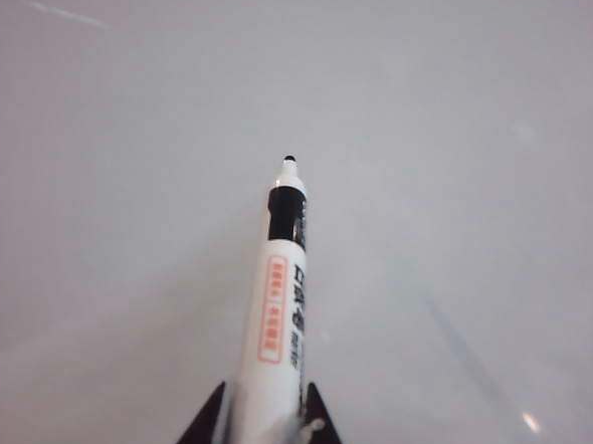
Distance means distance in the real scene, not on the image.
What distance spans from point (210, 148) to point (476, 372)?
17.0 cm

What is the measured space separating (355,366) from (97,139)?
0.18 metres

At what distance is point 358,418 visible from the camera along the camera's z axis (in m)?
0.23

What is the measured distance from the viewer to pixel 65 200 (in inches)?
10.28

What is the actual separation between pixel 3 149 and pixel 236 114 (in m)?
0.14

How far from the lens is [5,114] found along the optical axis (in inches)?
10.48

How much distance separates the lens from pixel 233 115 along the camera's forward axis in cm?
23.8

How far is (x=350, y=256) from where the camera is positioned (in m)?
0.23

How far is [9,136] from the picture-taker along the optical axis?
0.27 m

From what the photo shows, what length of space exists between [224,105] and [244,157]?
1.14 inches

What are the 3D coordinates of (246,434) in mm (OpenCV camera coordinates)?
(-9, 39, 85)

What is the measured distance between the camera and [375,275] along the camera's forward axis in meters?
0.22

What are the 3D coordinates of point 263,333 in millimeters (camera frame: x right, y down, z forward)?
(-7, 25, 105)

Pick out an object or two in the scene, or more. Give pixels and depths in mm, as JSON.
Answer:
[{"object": "marker pen", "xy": [277, 316], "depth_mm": 108}]

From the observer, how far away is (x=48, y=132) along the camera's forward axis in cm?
26.3
